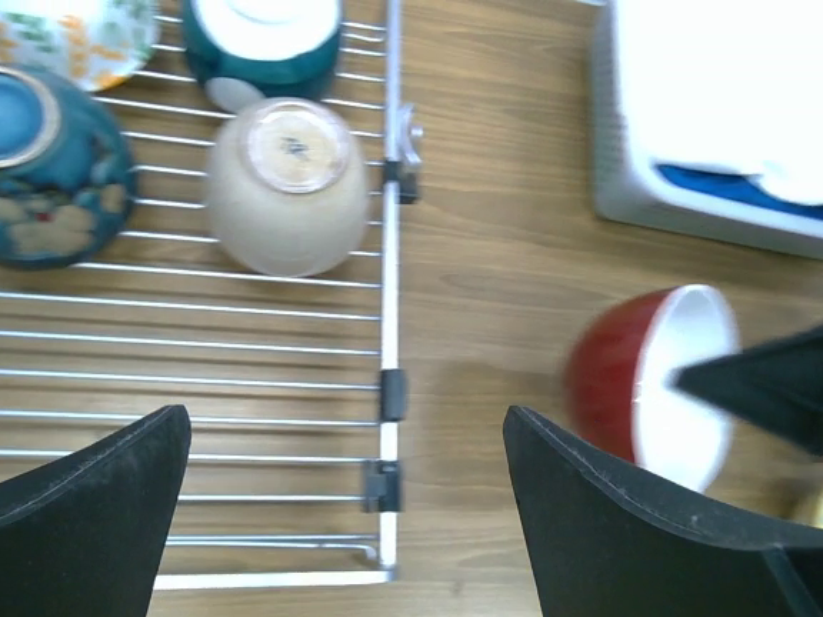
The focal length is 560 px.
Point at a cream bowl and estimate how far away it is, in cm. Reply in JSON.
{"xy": [287, 174], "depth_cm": 32.3}
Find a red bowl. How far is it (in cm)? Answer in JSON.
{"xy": [627, 407], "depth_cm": 26.2}
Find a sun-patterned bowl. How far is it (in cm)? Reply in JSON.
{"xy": [90, 42], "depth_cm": 35.1}
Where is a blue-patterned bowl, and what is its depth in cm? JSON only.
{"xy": [20, 160], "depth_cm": 28.8}
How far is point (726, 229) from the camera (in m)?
0.468
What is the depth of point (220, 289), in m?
0.409
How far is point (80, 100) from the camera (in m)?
0.317
